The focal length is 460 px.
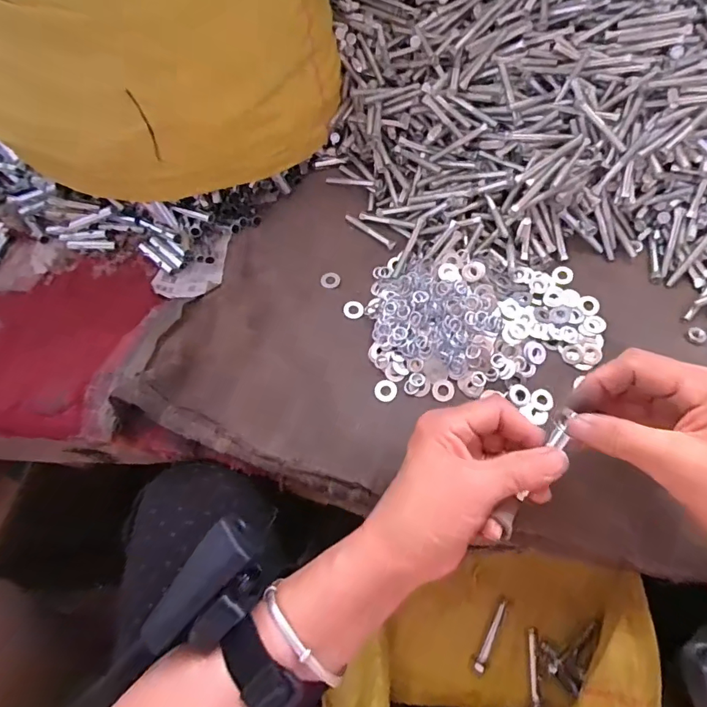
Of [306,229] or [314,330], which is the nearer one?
[314,330]

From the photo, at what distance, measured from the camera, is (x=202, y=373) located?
36.9cm

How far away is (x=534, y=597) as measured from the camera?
42.3 cm

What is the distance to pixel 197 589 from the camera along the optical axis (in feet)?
0.913

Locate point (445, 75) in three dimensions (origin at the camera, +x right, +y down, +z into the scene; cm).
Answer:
(8.5, -25.8, 39.1)

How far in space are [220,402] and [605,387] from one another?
0.881 ft

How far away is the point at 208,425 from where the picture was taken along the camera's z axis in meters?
0.364

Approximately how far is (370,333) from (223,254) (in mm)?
166

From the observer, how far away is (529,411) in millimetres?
338

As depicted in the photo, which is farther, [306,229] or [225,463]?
[306,229]

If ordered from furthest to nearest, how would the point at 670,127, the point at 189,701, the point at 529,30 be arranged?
the point at 529,30
the point at 670,127
the point at 189,701

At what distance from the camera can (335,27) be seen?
1.355 ft

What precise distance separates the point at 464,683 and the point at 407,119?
1.658 ft

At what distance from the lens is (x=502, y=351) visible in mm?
349

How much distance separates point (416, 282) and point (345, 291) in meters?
0.063

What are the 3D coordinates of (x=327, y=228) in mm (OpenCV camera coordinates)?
(-22, -117, 416)

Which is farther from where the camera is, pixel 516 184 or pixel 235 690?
pixel 516 184

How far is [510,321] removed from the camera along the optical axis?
1.152ft

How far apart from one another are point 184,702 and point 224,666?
0.022 metres

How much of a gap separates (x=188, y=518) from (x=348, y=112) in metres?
0.376

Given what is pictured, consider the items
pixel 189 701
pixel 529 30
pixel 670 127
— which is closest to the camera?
pixel 189 701

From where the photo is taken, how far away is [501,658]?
1.360ft

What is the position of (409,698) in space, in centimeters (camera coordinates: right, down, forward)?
(5.2, 29.2, 42.3)
